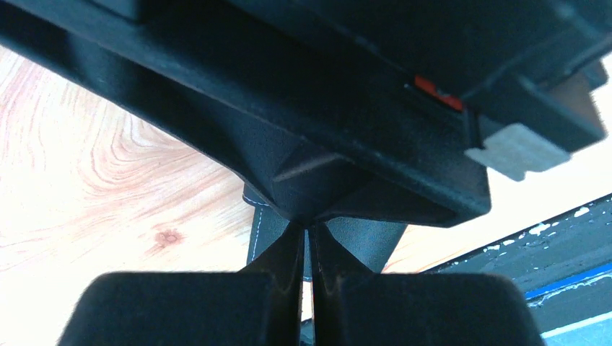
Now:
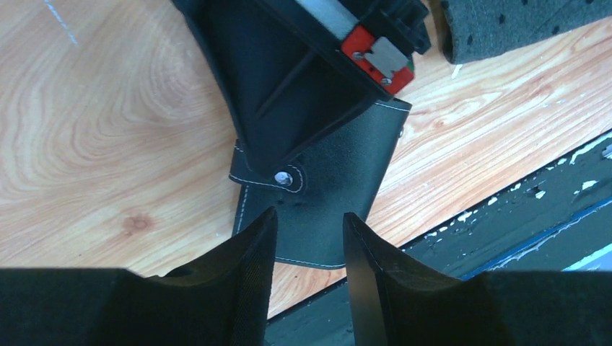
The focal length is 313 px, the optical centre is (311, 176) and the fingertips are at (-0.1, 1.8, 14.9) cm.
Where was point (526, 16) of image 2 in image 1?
out of view
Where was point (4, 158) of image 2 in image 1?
[40, 184]
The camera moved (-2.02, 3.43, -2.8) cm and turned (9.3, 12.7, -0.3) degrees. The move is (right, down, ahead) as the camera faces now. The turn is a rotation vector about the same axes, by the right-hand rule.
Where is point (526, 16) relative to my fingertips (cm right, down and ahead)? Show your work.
Match in image 1: out of view, so can't triangulate
Estimated depth ≈ 15.7 cm
Right of the camera ≈ 11.0 cm
Down from the camera ≈ -8.2 cm
Offset = (right, down, depth) − fingertips = (11.0, -8.2, 15.7) − (-0.1, 1.8, 14.9) = (11.1, -10.0, 0.8) cm
Between the fingers? no
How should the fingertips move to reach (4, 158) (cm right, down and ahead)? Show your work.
Match in image 1: (40, 184)
Lens distortion: small
Corrected for the turn = (40, 184) rotated by (-9.3, -12.7, 0.3) degrees = (-122, 243)
Parallax in x = -122 − 4 = -126 px
Pixels from centre = -122 − 311 = -433 px
Depth = (focal length × move right − pixels from centre × move ahead) / parallax = (313 × (-2.02) − (-433) × (-2.8)) / (-126) = (-632.26 − 1212.4) / (-126) = -1844.66 / (-126) = 14.6 cm
Right of the camera ≈ -14.5 cm
Down from the camera ≈ -0.9 cm
Offset = (right, down, depth) − fingertips = (-14.5, -0.9, 14.6) − (-0.1, 1.8, 14.9) = (-14.4, -2.7, -0.3) cm
Between the fingers? no
